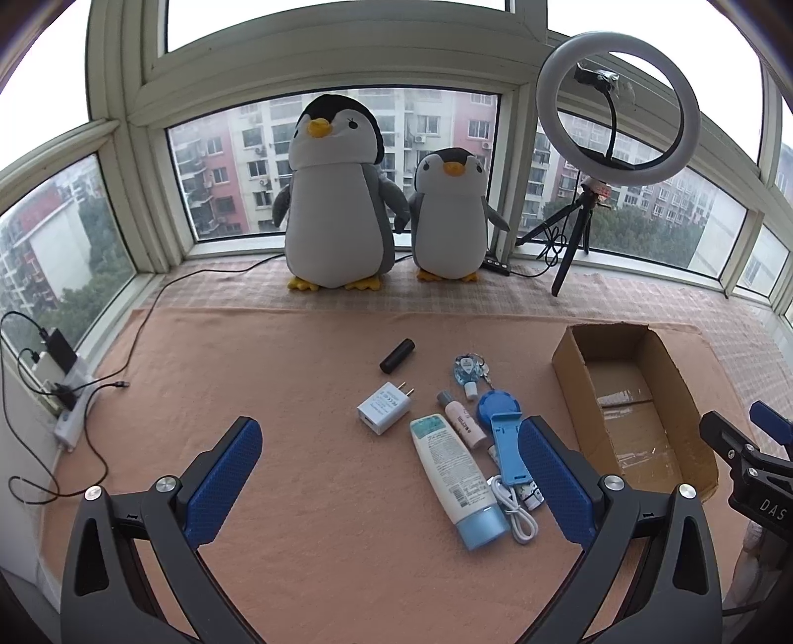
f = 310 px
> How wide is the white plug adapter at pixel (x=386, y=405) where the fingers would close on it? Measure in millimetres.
50 mm.
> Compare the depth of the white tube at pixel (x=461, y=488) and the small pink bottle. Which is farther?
The small pink bottle.
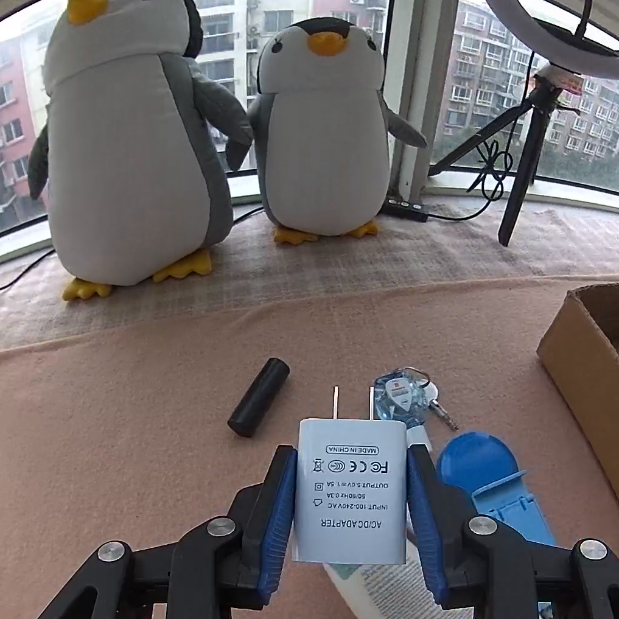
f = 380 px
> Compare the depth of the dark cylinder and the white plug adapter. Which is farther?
The dark cylinder.
